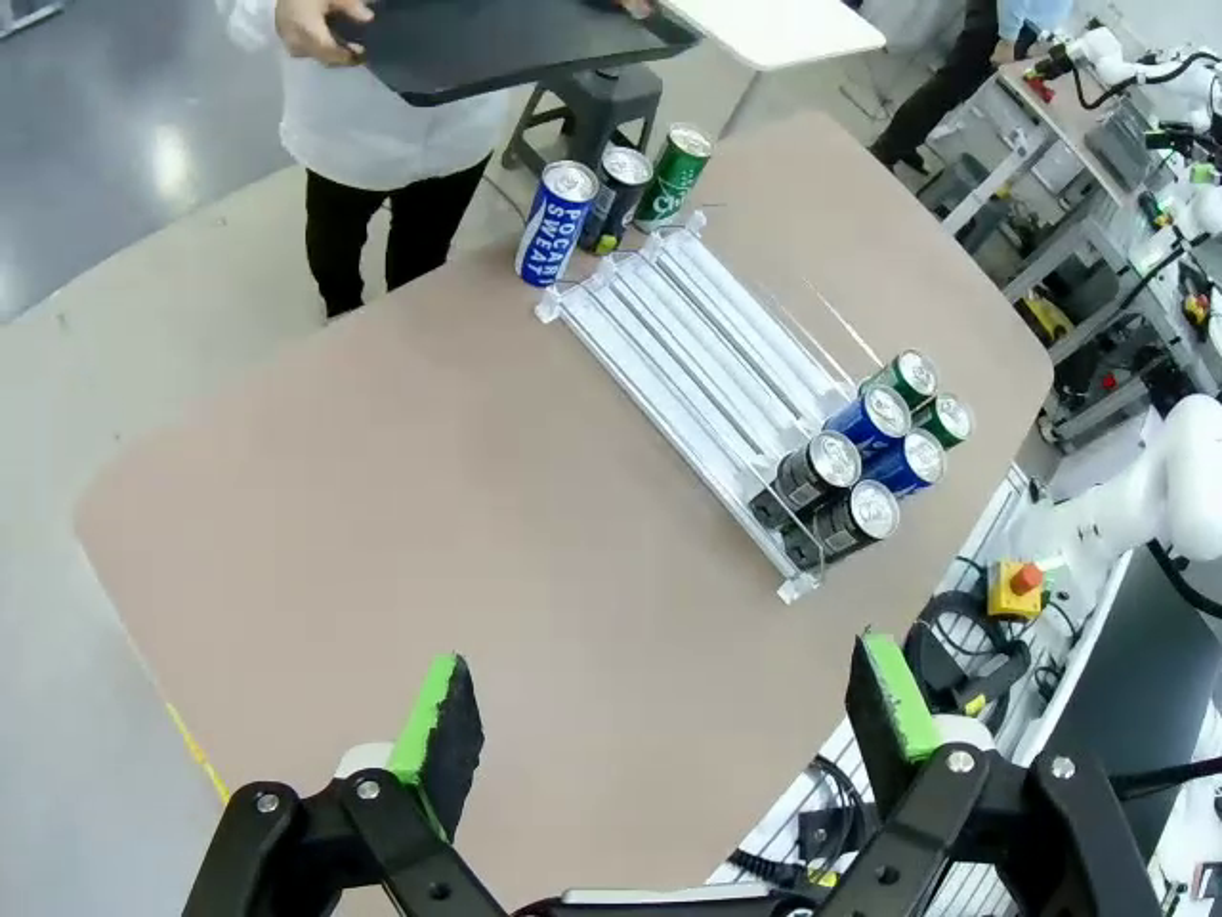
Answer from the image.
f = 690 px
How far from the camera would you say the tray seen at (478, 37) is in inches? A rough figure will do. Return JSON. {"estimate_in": 22}
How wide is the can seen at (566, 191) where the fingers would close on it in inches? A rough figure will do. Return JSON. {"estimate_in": 2}
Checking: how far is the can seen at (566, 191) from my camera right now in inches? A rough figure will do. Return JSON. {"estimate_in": 23}
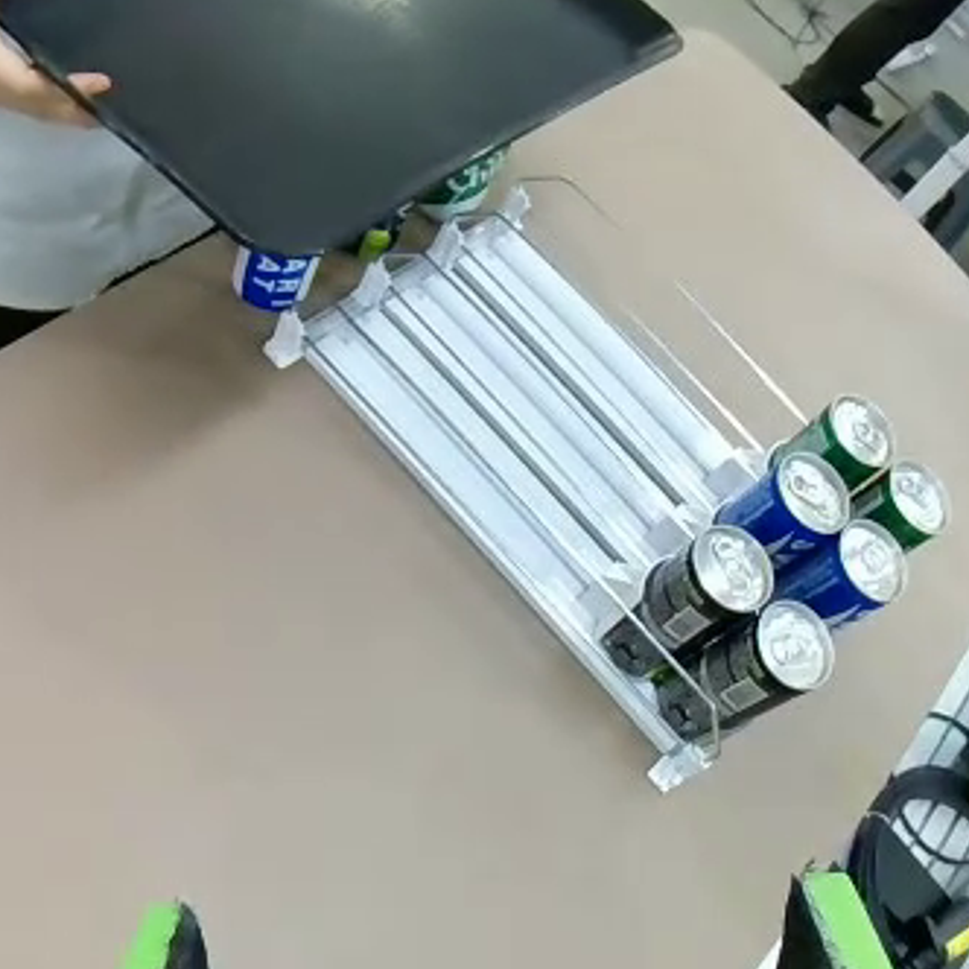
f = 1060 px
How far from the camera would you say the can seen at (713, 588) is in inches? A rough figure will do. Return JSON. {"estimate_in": 22}
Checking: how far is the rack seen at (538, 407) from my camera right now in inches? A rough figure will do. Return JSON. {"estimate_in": 28}
